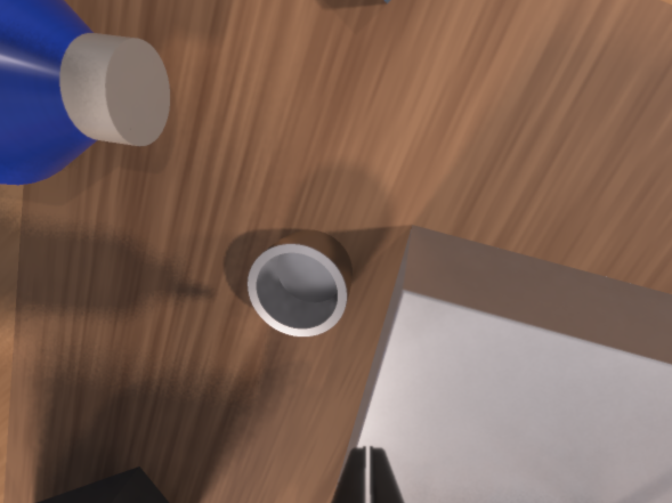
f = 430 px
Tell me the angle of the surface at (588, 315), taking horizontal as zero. 90°.
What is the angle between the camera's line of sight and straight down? 24°.
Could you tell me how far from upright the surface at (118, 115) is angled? 0°.
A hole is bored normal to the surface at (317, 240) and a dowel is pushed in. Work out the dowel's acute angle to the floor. 4°.
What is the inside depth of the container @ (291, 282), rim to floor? 1.9 centimetres.
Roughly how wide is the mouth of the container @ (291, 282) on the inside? 3.0 centimetres.
